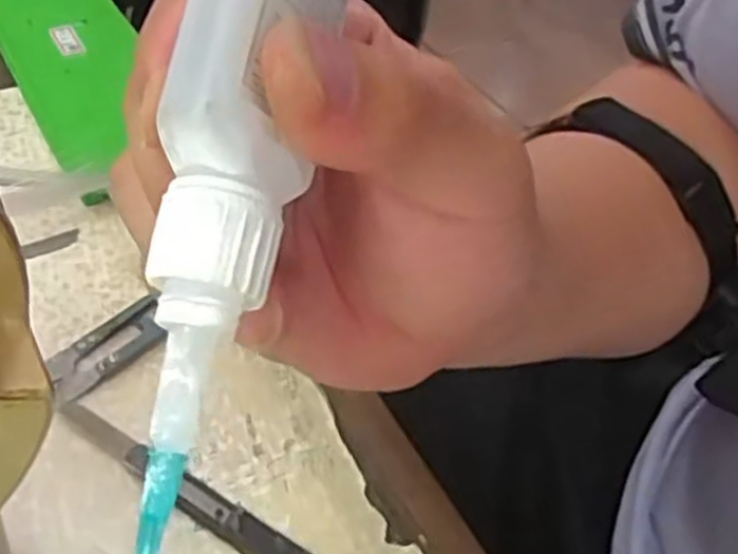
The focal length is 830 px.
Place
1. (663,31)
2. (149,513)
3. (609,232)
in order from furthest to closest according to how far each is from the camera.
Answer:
(663,31)
(609,232)
(149,513)

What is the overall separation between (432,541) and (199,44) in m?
0.209

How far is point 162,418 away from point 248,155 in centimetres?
4.6

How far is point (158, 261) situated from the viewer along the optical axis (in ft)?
0.452

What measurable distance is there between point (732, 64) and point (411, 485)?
193mm

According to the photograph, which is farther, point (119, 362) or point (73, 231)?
point (73, 231)

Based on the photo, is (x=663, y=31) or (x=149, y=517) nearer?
(x=149, y=517)

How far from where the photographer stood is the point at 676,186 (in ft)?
1.044

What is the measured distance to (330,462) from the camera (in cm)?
30.7

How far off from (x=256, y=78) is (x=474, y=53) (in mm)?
1765

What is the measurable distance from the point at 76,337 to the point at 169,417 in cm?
21.8

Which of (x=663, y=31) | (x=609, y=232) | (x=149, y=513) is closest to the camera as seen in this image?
(x=149, y=513)

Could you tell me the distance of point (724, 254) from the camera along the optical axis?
32.3cm

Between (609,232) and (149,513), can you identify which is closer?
(149,513)

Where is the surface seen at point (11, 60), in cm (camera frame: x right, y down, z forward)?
(-21.5, -13.0, 46.3)

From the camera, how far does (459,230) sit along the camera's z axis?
175mm

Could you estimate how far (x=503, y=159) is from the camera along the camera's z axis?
0.551ft

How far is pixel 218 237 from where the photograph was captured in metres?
0.135

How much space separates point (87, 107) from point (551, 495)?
310 millimetres

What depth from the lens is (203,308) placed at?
135 millimetres

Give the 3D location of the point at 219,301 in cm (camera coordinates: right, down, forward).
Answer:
(-2.5, 0.4, 13.6)

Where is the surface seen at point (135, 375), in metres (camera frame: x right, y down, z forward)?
(-0.093, 0.039, 0.323)

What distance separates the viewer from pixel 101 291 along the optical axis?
0.351 m
